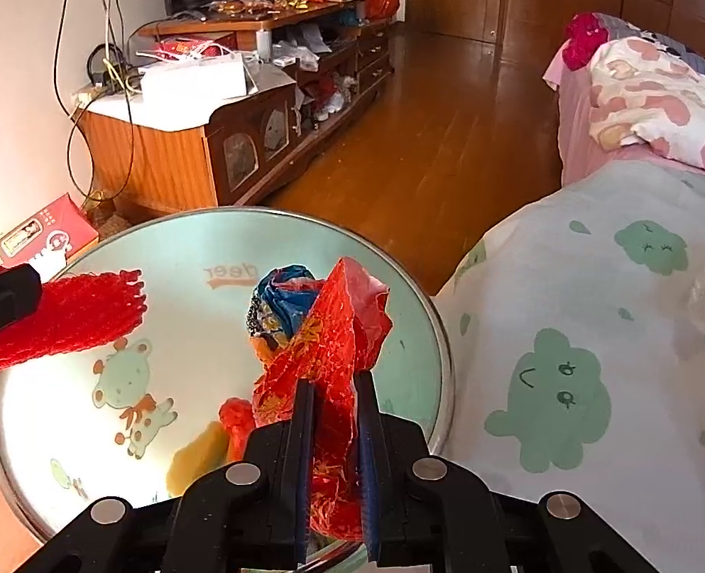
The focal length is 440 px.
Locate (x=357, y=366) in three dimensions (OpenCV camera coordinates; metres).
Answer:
(0.001, 0.020, 0.110)

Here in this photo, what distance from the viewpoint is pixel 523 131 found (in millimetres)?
1875

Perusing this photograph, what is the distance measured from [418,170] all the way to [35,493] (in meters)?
1.508

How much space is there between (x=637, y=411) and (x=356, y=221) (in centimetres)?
115.1

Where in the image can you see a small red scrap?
[236,417]

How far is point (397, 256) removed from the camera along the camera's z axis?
1.162 meters

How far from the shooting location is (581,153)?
105.0 centimetres

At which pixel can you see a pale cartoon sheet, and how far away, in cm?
(582,311), 18.7 cm

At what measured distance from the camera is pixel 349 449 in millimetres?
103

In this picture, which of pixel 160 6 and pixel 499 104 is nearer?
pixel 160 6

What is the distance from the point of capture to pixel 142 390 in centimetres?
29.7

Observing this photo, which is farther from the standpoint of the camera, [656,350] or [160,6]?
[160,6]

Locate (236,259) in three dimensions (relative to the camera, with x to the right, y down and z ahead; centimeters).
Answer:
(-7.5, -1.8, 28.0)

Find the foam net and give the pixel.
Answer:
[78, 318]

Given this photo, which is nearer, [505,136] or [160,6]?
[160,6]

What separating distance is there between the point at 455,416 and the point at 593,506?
0.210ft

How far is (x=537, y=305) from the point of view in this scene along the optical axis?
190 millimetres

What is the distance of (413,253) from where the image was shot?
1.177 meters

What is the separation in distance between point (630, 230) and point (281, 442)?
0.247m

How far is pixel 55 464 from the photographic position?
0.179 meters
